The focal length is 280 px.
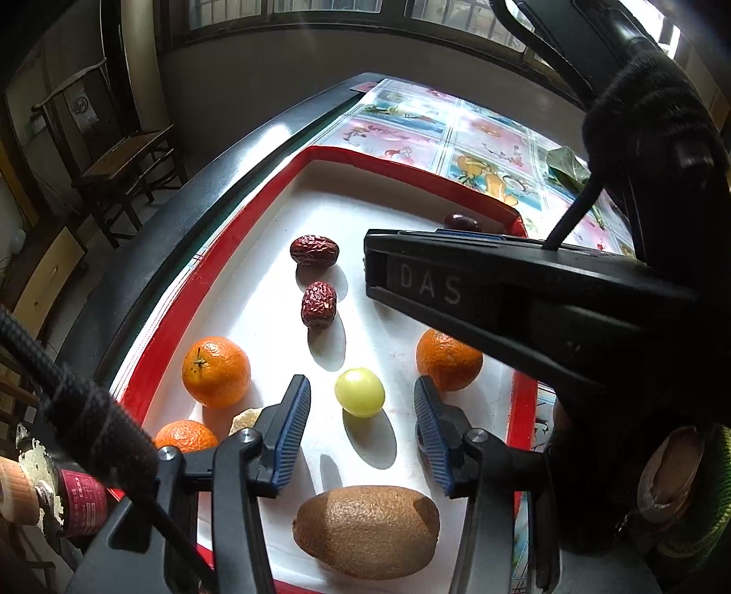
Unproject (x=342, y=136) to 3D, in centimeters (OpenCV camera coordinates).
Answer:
(-2.4, -20.7, 29.3)

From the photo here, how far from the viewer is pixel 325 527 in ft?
0.274

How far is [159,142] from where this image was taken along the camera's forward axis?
0.816 meters

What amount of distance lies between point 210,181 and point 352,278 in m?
0.175

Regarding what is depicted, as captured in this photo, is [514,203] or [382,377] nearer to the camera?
[382,377]

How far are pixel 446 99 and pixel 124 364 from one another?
58.5 centimetres

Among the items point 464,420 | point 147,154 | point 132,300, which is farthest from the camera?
point 147,154

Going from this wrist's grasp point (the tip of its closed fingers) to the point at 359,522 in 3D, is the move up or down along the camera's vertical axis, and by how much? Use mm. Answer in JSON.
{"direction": "down", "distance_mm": 46}

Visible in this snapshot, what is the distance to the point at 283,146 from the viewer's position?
26.2 cm

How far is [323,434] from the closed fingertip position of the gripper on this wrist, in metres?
0.036

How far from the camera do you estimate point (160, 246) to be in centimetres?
17.6

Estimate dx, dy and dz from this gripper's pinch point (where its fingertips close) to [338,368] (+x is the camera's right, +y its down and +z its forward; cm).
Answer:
(-1.3, -0.2, 2.4)

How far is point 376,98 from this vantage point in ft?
1.224

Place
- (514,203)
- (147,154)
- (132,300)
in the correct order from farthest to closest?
(147,154) > (514,203) > (132,300)

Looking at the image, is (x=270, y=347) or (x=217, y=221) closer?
(x=270, y=347)

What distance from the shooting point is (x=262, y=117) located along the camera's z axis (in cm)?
116.5

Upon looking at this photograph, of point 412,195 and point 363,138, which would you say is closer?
point 412,195

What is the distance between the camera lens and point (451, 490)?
6.5 centimetres

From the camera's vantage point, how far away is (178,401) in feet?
0.426

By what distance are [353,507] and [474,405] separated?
0.313 ft

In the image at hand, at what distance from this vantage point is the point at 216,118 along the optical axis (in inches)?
46.27

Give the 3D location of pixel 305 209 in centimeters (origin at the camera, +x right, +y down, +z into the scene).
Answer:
(-4.6, -8.1, 21.4)

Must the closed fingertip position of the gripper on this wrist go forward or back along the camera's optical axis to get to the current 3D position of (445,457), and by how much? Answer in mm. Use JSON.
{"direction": "back", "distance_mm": 56}

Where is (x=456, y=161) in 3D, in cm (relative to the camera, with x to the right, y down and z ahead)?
(11.4, -18.1, 29.7)

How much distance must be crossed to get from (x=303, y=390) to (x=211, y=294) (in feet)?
0.316

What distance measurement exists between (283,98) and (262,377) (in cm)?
145.5

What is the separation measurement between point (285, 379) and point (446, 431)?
9.4cm
